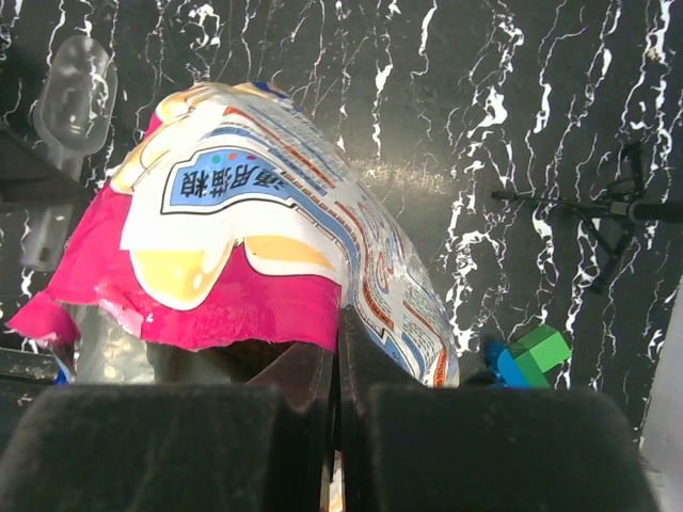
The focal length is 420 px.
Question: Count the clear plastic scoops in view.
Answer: There is one clear plastic scoop.

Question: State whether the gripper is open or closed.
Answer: The gripper is closed, with its fingers together at the edge of the bag.

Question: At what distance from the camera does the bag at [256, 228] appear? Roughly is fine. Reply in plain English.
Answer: The bag at [256, 228] appears at a camera distance of 14 cm.

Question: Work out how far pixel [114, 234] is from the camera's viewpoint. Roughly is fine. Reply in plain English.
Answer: Pixel [114, 234] has a depth from the camera of 16 cm.

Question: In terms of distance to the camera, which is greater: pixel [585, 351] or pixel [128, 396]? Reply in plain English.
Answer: Between pixel [585, 351] and pixel [128, 396], the one lying at greater depth is pixel [585, 351].

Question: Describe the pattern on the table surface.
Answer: White marble-like veins on black

